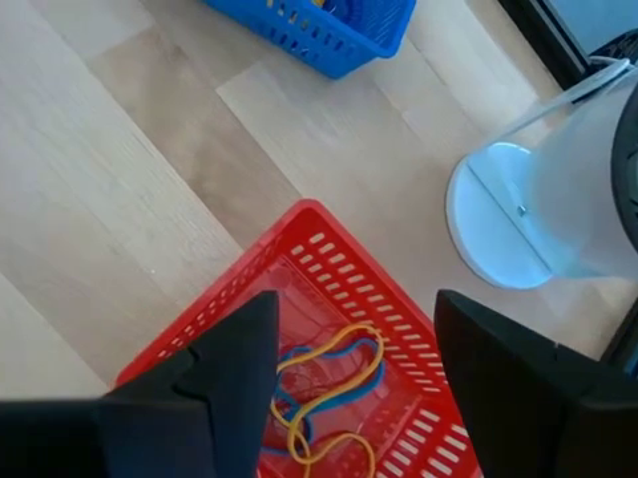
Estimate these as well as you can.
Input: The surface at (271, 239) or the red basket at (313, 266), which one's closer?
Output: surface at (271, 239)
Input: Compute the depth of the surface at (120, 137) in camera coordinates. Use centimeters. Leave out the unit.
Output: 22.7
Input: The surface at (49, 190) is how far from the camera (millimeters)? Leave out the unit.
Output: 211
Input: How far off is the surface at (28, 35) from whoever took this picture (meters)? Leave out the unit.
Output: 0.219
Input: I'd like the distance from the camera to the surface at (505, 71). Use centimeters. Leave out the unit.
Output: 33.2
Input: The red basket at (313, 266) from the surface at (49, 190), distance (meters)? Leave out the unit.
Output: 0.136
